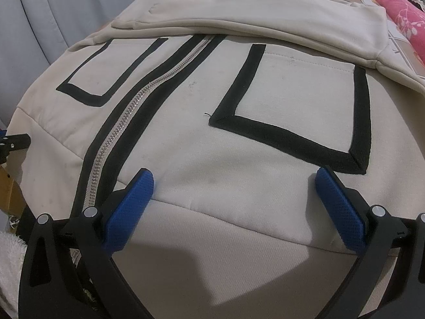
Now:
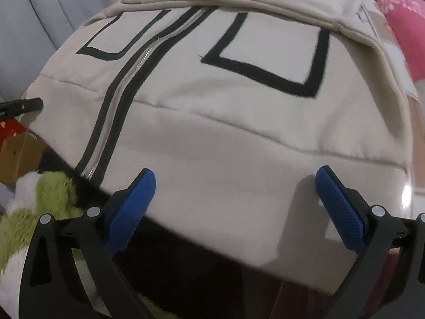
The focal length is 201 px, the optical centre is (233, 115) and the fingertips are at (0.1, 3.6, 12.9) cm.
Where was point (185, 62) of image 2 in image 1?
[187, 122]
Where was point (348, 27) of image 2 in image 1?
[387, 64]
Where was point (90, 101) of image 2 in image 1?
[66, 166]
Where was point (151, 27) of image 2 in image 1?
[144, 60]
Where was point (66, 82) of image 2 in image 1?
[43, 129]
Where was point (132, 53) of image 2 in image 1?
[119, 99]
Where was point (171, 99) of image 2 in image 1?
[170, 185]
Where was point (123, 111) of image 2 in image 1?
[107, 189]
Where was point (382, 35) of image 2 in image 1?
[417, 70]
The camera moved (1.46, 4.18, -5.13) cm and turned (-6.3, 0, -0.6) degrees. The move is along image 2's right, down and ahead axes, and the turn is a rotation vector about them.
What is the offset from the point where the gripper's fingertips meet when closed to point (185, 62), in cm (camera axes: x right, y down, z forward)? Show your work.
Match in image 1: (187, 122)
Lens distortion: too large to triangulate
Depth: about 18.9 cm
Right of the camera: about -4.8 cm
Down from the camera: about -5.3 cm
Offset = (right, down, depth) - fingertips = (-4.8, -5.3, 18.9) - (0.1, 3.6, 12.9) = (-4.9, -8.9, 6.0) cm
If I closed now, would that point be between the fingertips? no
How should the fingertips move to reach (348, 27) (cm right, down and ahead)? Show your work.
Match in image 1: (387, 64)
Lens distortion: too large to triangulate
Depth: about 19.5 cm
Right of the camera: about 13.9 cm
Down from the camera: about -10.6 cm
Offset = (right, down, depth) - fingertips = (13.9, -10.6, 19.5) - (0.1, 3.6, 12.9) = (13.8, -14.2, 6.6) cm
If I closed now, would that point be between the fingertips? no
